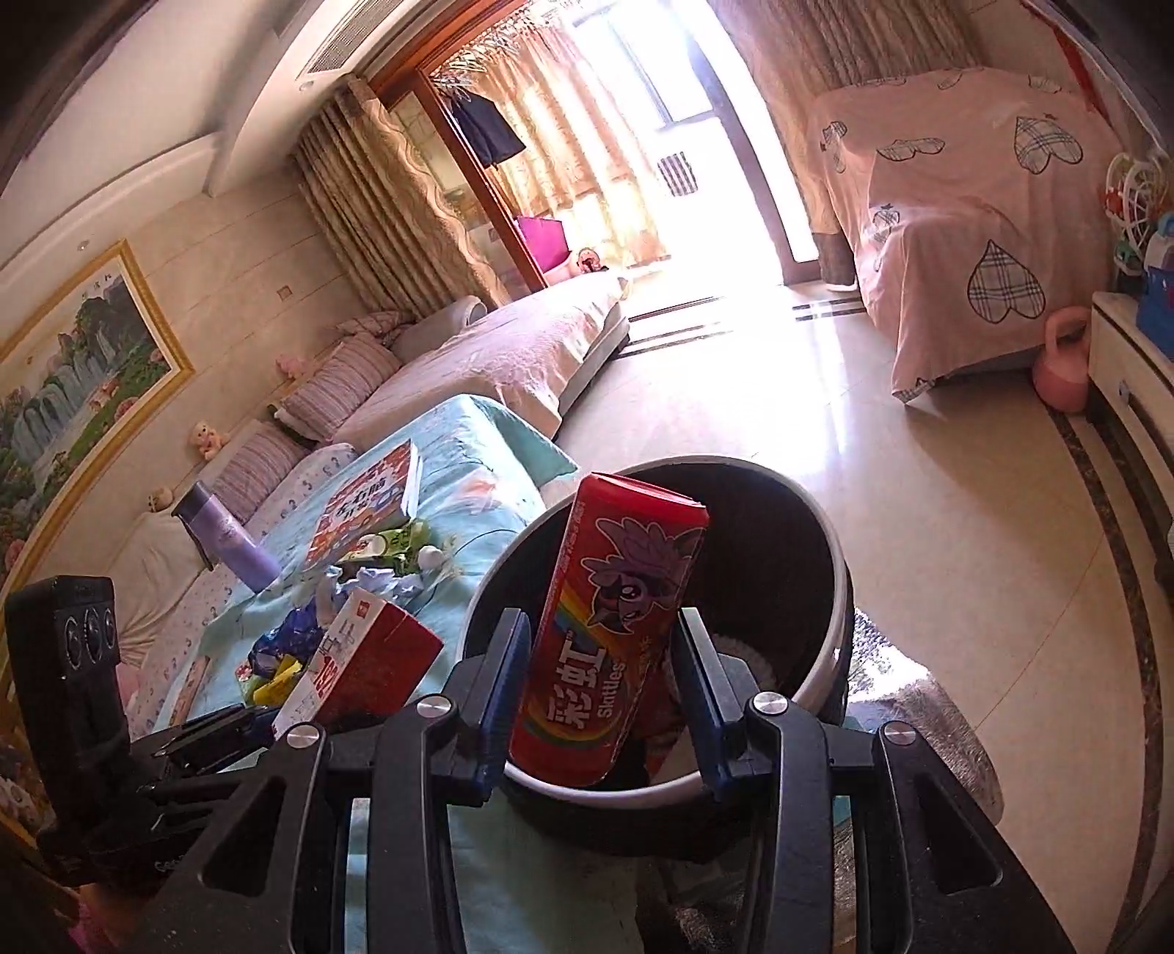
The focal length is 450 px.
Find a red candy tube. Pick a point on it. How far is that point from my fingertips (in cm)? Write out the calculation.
Where the fingertips would meet: pixel (599, 628), depth: about 12.9 cm
Red candy tube: pixel (607, 632), depth: about 10.6 cm
Forward = object depth - fingertip depth = 10.6 - 12.9 = -2.3 cm
Right of the fingertips: about 0.2 cm
Down from the fingertips: about -0.5 cm
Distance = sqrt(forward^2 + right^2 + down^2) = sqrt((-2.3)^2 + 0.2^2 + (-0.5)^2) = 2.4 cm
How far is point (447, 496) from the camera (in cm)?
45.2
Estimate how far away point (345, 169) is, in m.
1.861
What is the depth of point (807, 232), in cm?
165.7
